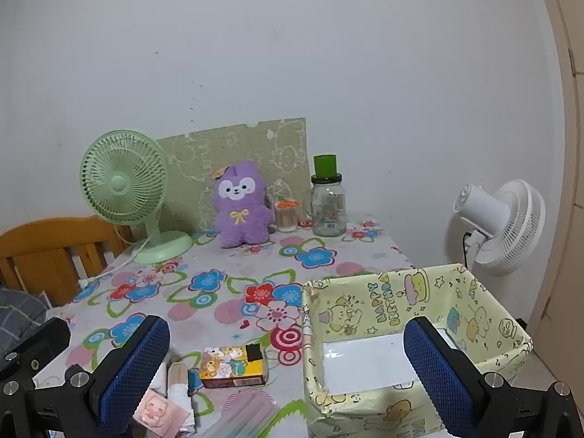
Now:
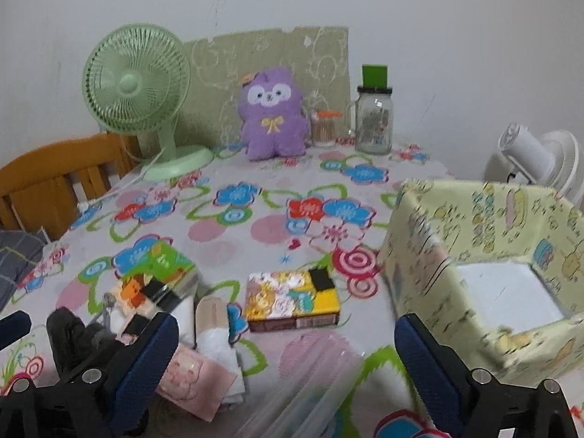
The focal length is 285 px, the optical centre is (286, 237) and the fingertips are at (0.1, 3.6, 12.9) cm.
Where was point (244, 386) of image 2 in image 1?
[195, 421]
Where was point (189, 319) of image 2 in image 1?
[163, 377]
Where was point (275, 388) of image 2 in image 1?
[216, 423]
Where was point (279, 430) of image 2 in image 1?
out of view
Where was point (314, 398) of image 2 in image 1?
[237, 429]
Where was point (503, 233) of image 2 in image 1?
[407, 309]
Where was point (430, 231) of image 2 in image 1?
[304, 324]
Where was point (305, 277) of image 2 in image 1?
[243, 350]
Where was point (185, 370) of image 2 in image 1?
[157, 408]
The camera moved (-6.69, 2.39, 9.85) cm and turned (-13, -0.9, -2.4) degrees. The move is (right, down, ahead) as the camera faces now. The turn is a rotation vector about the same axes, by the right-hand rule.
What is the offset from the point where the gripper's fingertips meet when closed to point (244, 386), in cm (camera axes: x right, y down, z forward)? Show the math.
Match in image 1: (195, 421)
Lens distortion: too large to triangulate
Depth ≈ 17.0 cm
Right of the camera ≈ -2.8 cm
Down from the camera ≈ 9.9 cm
Offset = (right, down, depth) − fingertips = (-2.8, 9.9, 17.0) − (0.1, 3.6, 12.9) = (-2.9, 6.3, 4.1) cm
Between the fingers? no
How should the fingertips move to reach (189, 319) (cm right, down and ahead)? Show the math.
Match in image 1: (163, 377)
Lens distortion: too large to triangulate
Depth ≈ 21.9 cm
Right of the camera ≈ -8.0 cm
Down from the camera ≈ 6.7 cm
Offset = (right, down, depth) − fingertips = (-8.0, 6.7, 21.9) − (0.1, 3.6, 12.9) = (-8.1, 3.1, 9.0) cm
Between the fingers? no
